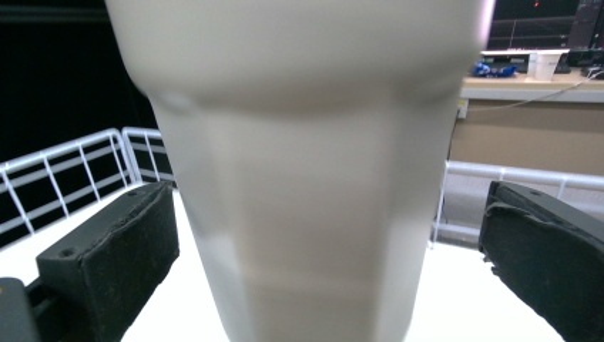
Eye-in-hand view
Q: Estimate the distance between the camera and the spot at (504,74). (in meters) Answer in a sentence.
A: It's about 1.36 m away.
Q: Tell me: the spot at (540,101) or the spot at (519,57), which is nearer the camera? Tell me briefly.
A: Should be the spot at (540,101).
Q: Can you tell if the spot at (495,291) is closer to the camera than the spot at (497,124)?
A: Yes.
